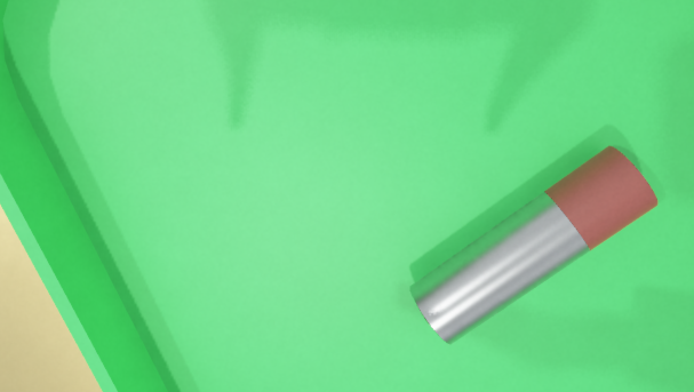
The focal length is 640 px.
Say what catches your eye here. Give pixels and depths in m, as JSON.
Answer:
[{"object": "battery", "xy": [533, 244], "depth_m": 0.174}, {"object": "tray", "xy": [374, 148], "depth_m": 0.187}]

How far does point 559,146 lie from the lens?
0.19m

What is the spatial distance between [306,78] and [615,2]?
8.7 cm

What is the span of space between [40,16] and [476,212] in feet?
0.45

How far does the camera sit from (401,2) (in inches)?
6.94

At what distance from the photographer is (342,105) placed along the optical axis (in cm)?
18.4

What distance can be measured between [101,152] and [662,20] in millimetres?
164

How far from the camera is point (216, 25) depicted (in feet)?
0.58

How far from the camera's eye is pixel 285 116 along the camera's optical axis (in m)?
0.18

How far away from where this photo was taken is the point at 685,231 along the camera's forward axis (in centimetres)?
19.4

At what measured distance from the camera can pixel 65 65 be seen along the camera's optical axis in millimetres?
181

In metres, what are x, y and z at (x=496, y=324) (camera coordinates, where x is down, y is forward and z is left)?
(0.041, 0.203, -0.048)

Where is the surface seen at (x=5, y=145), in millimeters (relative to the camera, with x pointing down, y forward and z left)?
(-13, 169, 91)

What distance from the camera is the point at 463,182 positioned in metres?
0.19
